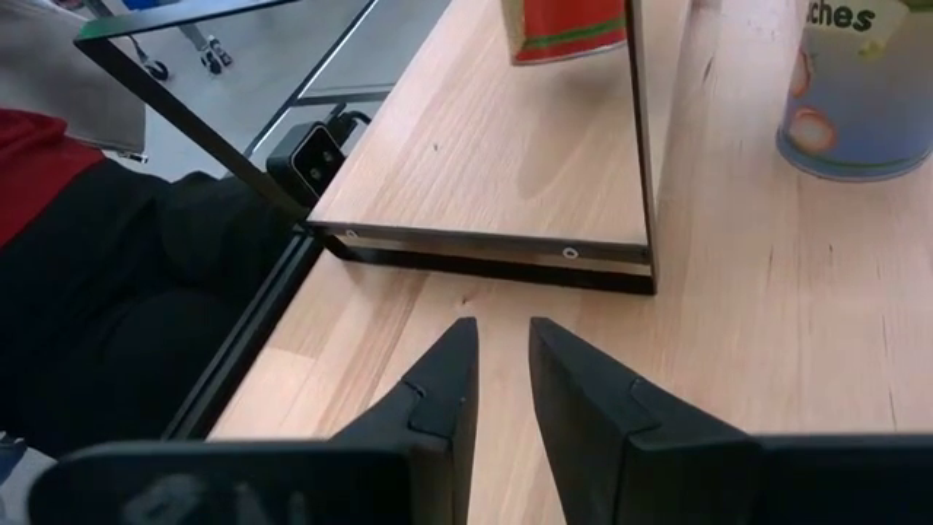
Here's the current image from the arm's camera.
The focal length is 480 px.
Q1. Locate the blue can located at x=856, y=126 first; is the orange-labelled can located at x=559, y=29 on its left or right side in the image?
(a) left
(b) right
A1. (a) left

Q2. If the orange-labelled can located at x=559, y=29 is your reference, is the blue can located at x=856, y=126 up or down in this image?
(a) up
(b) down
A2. (b) down

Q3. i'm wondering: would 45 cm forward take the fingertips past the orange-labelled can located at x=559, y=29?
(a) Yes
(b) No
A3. (a) Yes

